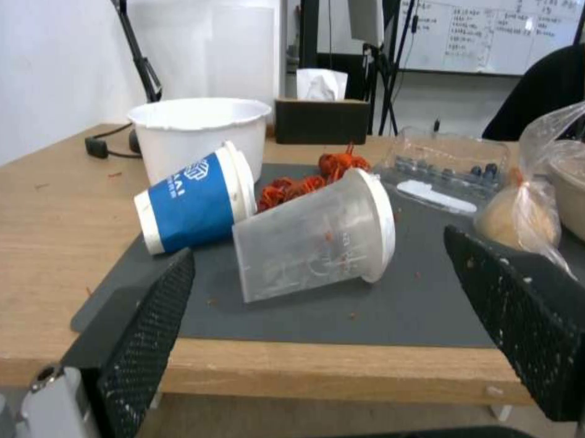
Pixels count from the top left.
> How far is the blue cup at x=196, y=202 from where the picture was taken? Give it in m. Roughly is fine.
About 0.33 m.
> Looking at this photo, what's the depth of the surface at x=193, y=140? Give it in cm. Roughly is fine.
About 41 cm.
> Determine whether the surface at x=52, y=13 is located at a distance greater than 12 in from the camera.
Yes.
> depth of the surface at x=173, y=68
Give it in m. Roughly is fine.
About 0.79 m.
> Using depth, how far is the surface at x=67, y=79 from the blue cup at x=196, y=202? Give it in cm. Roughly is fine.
About 72 cm.
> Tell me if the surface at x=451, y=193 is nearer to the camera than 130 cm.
Yes.
